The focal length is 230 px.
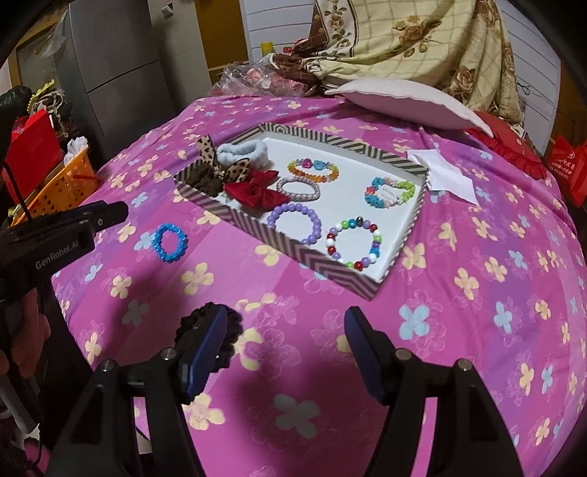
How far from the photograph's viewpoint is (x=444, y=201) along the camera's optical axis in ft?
0.84

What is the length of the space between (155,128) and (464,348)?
96.0 centimetres

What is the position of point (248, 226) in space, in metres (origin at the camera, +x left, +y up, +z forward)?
(0.038, 0.027, 0.249)

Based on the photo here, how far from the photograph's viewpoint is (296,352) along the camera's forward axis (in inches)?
7.00

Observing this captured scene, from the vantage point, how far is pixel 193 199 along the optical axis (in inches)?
12.17

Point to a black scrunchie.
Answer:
(229,330)

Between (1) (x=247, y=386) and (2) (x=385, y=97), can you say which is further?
(2) (x=385, y=97)

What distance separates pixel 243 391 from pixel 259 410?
2.2 cm

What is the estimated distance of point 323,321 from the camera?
19.2cm

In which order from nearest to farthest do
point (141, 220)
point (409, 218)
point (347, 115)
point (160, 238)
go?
point (409, 218), point (160, 238), point (141, 220), point (347, 115)

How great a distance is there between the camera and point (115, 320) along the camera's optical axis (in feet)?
0.68

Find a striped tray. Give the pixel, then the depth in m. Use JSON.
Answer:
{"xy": [294, 253], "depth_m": 0.224}

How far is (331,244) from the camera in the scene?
0.772 feet

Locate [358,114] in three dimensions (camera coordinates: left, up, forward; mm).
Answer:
(-203, 367, 497)

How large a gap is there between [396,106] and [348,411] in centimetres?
57.9

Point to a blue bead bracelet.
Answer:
[170,242]

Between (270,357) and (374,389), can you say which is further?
(270,357)

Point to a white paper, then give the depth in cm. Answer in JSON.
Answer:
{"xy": [446, 176], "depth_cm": 28.2}

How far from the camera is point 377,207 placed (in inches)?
10.66

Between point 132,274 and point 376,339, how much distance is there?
288mm

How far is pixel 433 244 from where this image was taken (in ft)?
0.74
